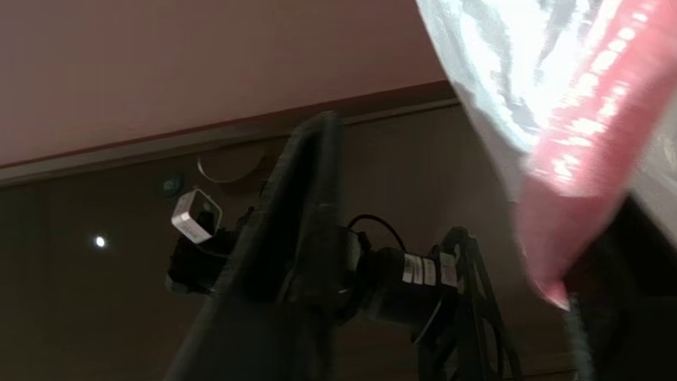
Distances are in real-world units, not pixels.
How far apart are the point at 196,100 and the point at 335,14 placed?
0.202m

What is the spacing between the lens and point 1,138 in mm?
721

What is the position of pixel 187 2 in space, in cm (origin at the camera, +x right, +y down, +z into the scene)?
(-16.1, -20.1, 58.8)

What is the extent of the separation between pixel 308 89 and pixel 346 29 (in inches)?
3.52

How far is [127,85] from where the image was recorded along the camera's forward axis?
660 mm

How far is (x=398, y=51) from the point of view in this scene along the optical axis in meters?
0.609

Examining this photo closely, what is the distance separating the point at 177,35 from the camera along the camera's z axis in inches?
24.11

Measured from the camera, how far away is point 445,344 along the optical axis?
1.945 feet

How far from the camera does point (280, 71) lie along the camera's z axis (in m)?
0.634

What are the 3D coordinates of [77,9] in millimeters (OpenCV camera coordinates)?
(-280, -196, 601)

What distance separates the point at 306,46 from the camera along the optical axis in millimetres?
612

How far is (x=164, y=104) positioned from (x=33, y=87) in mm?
149

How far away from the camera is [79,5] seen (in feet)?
1.963

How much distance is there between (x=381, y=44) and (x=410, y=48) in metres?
0.033

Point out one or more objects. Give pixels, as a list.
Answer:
- pink band (611, 100)
